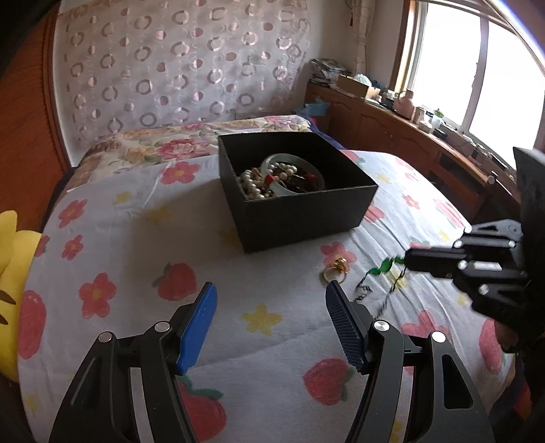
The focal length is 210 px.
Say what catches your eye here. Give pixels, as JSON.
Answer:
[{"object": "pale green bangle", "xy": [273, 162]}, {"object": "green-beaded necklace", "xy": [387, 266]}, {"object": "pearl strand", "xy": [254, 186]}]

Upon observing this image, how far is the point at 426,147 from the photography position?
38.00 inches

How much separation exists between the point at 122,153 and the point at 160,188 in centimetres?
85.0

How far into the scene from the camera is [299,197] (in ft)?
0.484

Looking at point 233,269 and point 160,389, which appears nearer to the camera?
point 160,389

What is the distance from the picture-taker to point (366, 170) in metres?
0.319

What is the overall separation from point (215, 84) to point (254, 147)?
71.05 inches

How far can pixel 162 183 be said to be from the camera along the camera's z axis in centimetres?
23.3

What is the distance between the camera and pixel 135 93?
119.4 centimetres

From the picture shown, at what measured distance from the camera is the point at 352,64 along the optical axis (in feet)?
4.840

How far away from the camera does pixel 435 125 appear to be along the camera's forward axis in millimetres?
1065

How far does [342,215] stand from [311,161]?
0.108 meters

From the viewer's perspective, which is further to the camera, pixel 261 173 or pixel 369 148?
pixel 369 148

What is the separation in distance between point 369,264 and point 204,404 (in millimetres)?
179

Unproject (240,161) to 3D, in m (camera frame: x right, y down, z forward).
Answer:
(-0.037, -0.082, 0.235)

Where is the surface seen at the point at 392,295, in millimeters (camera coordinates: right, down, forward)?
(108, 57, 160)

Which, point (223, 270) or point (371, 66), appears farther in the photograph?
point (371, 66)

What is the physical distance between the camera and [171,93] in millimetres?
1363
